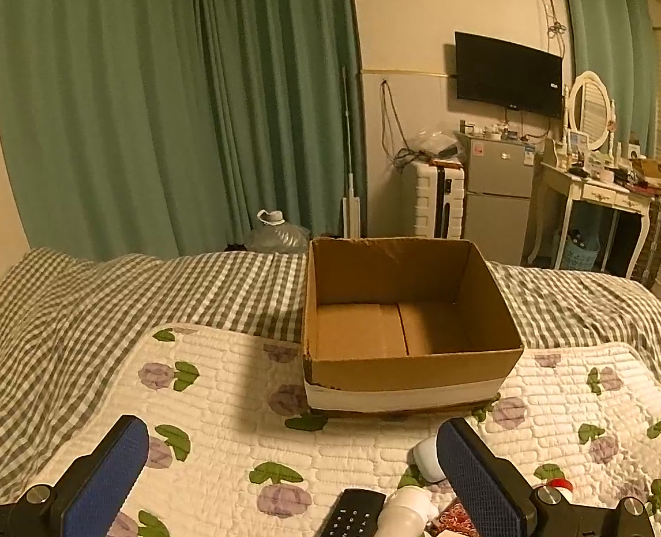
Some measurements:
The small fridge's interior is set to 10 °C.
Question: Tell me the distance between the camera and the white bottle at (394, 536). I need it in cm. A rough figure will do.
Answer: 22

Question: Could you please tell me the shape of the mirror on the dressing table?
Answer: Oval.

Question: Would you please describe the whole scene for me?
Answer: An open cardboard box sits on a bed covered with a floral quilt and checked bedding, with a few small items lying in front of it. Behind the bed are green curtains, a white suitcase, a small fridge, a wall-mounted screen and a white dressing table. Two dark gripper fingers with blue pads reach in from the bottom of the view.

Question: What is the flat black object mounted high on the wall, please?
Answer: A television.

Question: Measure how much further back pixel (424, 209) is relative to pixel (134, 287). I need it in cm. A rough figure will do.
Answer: 124

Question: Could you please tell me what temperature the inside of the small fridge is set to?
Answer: 10 °C.

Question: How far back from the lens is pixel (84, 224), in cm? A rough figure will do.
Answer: 100

